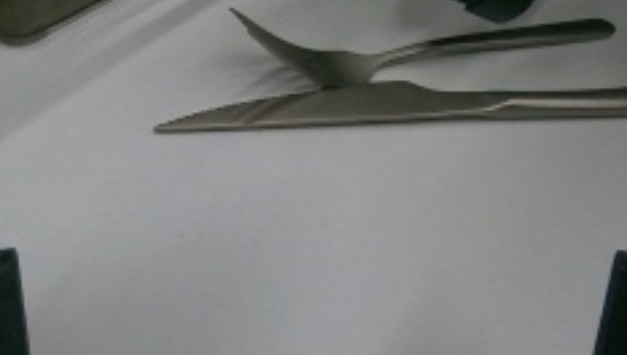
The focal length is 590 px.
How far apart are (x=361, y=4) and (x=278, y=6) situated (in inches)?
1.54

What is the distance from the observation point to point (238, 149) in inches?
7.66

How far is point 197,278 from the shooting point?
15.7 centimetres

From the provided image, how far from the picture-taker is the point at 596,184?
0.704 ft

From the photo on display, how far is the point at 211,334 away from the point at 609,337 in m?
0.093

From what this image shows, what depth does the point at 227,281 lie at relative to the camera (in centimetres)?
15.8

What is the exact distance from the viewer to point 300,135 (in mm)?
204

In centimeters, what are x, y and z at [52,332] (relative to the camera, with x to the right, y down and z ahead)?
(-6.5, 3.8, 13.7)

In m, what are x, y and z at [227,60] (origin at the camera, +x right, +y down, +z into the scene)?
(-0.034, -0.045, 0.227)

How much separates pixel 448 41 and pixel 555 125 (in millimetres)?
58

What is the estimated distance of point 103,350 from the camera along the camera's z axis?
136mm

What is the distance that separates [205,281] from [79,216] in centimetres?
4.2

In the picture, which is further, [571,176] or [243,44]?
[243,44]

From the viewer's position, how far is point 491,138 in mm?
222

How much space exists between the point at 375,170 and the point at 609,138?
0.099 meters

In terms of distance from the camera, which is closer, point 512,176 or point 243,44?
point 512,176

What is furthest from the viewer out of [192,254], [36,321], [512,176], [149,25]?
[149,25]

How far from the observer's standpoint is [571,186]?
0.212m

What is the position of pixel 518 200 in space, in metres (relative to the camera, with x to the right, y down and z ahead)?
(0.067, 0.008, 0.202)

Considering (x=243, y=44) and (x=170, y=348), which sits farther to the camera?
(x=243, y=44)

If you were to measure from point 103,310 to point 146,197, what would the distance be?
0.040 m

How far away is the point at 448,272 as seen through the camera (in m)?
0.174

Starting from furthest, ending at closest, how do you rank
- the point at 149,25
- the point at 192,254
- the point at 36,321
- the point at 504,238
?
the point at 149,25 > the point at 504,238 > the point at 192,254 > the point at 36,321
